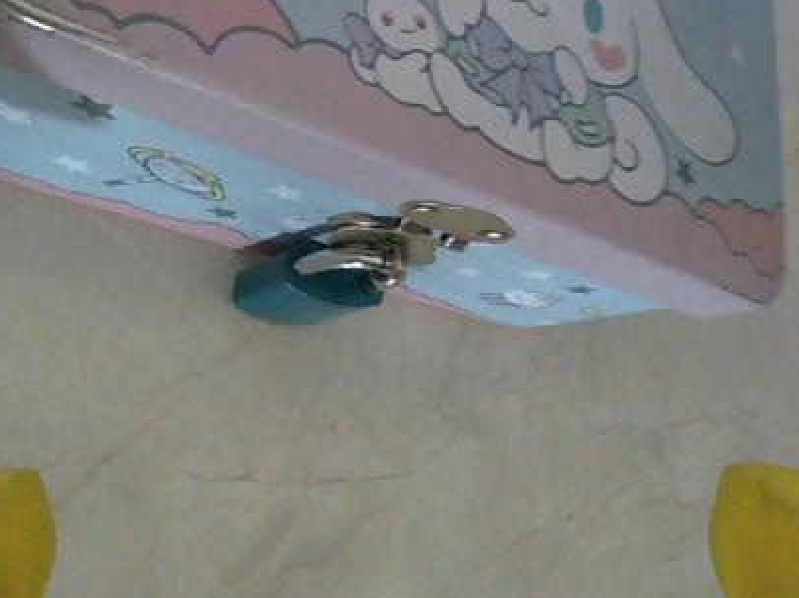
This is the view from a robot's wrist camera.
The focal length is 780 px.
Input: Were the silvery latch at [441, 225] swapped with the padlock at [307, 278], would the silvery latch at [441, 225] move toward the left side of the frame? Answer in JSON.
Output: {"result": "yes"}
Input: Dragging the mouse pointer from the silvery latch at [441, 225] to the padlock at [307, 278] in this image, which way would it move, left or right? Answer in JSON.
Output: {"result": "left"}
